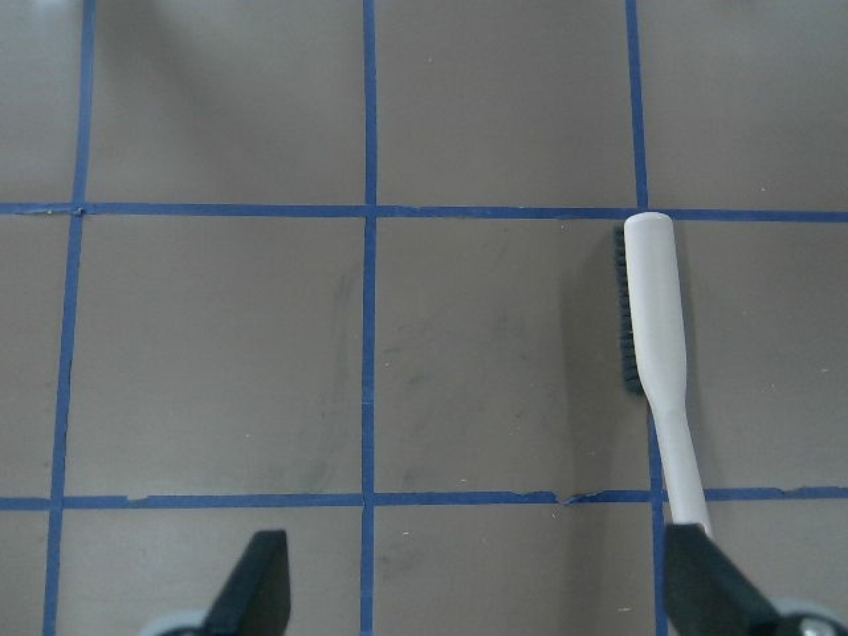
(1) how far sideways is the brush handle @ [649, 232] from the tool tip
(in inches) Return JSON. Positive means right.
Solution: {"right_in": 6.4}
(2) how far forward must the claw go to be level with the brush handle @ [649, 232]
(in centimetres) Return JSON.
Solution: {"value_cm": 32.9}
